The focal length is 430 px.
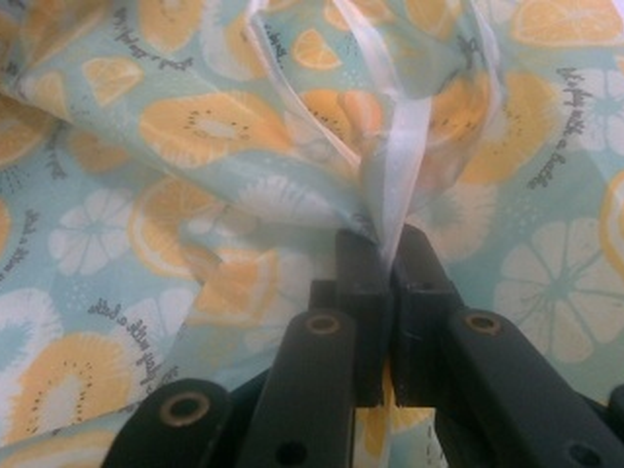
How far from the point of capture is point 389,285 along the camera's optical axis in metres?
0.081

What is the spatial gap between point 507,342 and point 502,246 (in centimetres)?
6.1

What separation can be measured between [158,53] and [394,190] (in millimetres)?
127

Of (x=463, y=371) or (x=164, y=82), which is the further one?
(x=164, y=82)

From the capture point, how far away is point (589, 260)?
10.0cm

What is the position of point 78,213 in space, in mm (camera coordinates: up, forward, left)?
(8, 179, 95)

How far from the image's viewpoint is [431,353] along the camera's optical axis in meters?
0.074

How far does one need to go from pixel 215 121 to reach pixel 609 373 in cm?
13.3

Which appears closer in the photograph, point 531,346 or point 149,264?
point 531,346

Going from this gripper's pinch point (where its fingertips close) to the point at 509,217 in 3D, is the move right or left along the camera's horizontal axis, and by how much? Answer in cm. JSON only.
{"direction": "right", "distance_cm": 4.2}

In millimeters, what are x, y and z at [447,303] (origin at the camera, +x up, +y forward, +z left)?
(-12, 74, -24)

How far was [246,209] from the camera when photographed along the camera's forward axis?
12.5 cm

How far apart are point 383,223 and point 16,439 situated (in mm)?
139

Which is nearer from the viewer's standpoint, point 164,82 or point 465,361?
point 465,361

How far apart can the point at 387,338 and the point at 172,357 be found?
0.074 metres

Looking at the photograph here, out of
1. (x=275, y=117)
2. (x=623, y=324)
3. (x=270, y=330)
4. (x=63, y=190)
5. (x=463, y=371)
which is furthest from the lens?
(x=63, y=190)

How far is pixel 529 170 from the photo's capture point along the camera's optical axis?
12.4 cm

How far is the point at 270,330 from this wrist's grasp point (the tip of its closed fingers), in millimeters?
33

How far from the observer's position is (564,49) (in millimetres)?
151

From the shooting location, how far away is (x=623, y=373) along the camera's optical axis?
8.9 centimetres

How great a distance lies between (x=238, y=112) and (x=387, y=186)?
7.7 cm

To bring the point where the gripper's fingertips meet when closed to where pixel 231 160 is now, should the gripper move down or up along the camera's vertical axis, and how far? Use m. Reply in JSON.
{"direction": "up", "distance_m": 0.028}

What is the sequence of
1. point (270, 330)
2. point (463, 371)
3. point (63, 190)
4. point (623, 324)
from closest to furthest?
point (463, 371) → point (623, 324) → point (270, 330) → point (63, 190)

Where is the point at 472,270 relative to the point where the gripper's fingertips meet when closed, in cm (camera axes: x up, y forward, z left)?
(-0.4, 1.0, -3.1)

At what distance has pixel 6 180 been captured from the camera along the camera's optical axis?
0.198 m

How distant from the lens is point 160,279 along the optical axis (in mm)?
156

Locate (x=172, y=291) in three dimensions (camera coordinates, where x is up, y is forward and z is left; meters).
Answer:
(-0.020, 0.153, 0.049)
